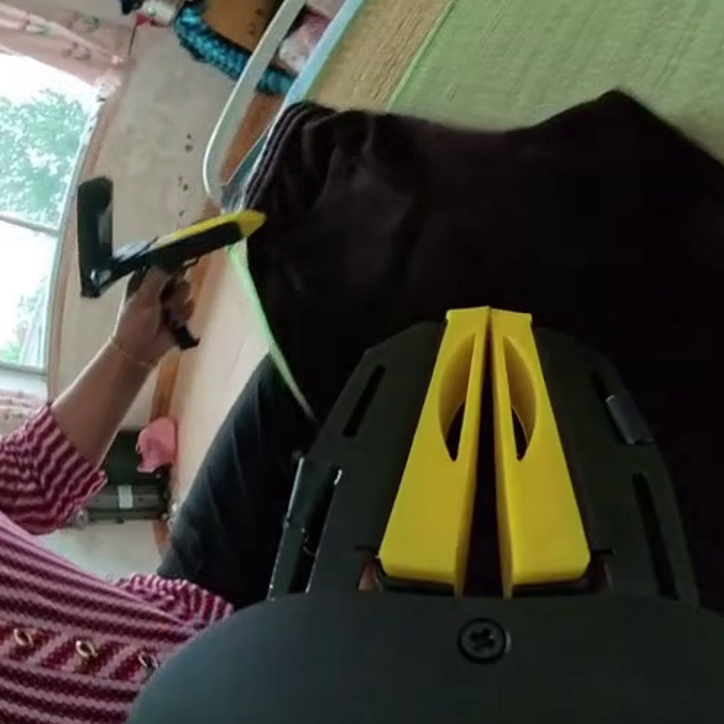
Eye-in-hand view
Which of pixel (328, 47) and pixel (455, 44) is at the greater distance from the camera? Pixel (328, 47).
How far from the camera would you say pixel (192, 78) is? 269.0 cm.
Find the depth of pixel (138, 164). 293.1 cm.
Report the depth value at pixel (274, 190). 54.7 cm.
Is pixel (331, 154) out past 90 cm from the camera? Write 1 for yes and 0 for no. 0
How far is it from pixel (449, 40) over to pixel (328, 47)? 42.5 cm.
